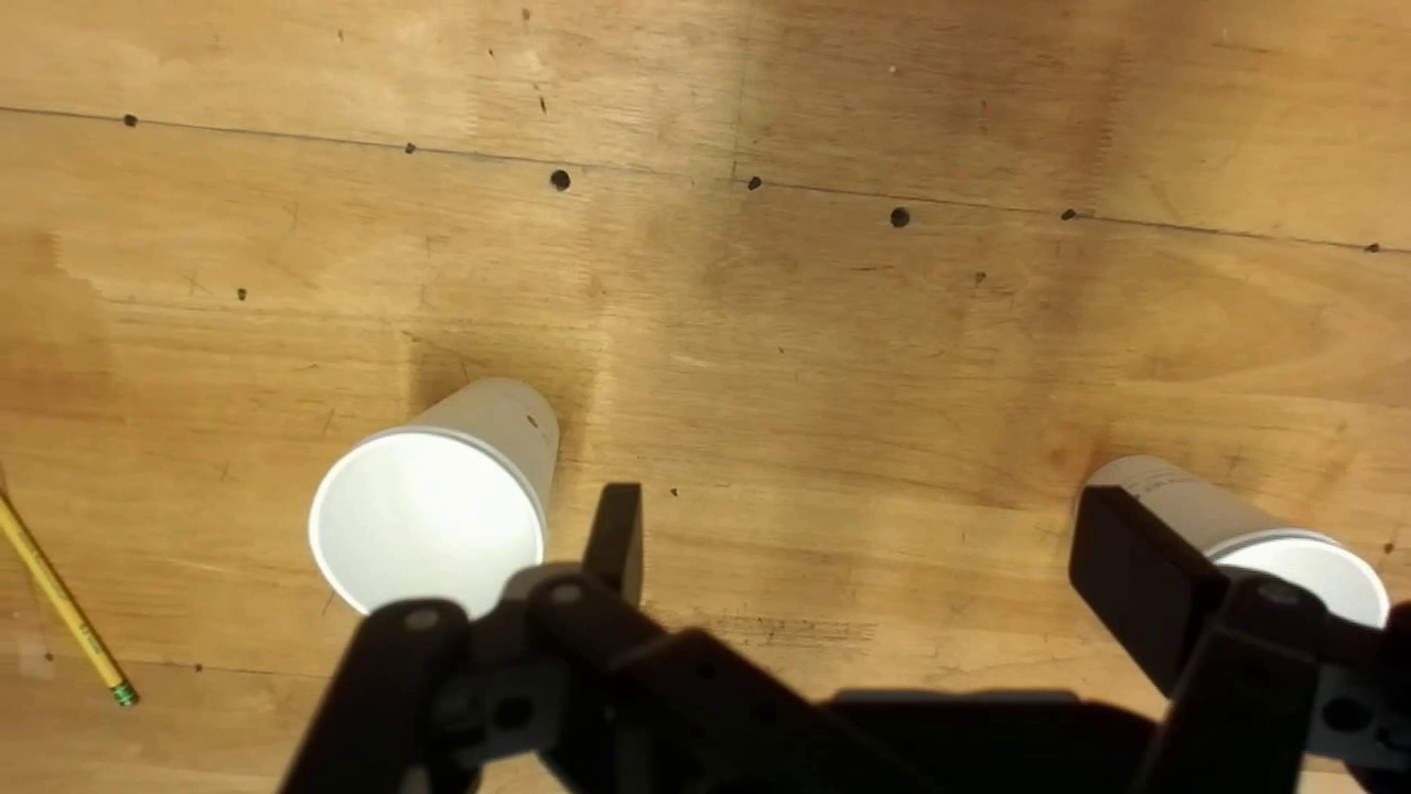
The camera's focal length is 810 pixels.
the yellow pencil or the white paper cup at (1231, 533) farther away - The yellow pencil.
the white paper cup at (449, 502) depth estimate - 0.330 m.
